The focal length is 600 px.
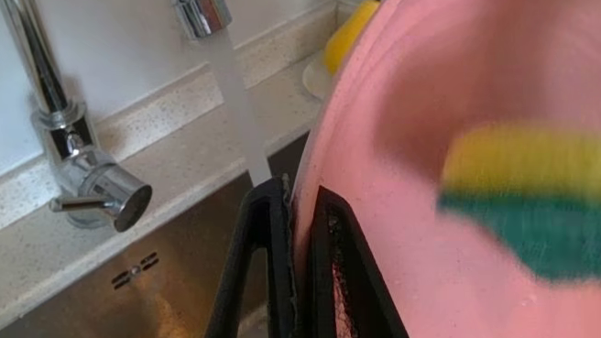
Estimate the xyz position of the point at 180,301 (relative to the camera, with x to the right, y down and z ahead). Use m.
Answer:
(-0.119, 0.131, 0.572)

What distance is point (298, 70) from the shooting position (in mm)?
645

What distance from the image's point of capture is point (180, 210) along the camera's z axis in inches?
20.49

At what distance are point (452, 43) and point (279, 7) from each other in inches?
18.18

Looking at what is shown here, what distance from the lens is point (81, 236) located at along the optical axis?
498mm

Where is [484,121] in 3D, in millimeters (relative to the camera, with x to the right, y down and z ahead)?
(57, -14, 198)

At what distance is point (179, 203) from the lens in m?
0.519

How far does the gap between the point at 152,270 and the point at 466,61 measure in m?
0.407

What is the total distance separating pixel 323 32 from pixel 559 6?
480 mm

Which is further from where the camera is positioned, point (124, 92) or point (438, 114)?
point (124, 92)

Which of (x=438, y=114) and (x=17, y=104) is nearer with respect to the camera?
(x=438, y=114)

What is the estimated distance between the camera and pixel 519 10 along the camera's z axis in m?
0.196

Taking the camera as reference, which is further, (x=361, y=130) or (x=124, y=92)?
(x=124, y=92)

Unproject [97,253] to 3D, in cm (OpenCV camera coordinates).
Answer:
(-17.3, 7.1, 48.7)

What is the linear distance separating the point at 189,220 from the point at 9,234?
16.0 centimetres

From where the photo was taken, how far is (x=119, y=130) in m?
0.543

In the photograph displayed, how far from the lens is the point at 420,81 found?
0.593 ft

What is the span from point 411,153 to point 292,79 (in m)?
0.464

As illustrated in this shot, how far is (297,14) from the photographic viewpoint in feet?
2.118

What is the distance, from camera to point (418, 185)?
0.181 metres

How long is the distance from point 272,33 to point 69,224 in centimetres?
28.4
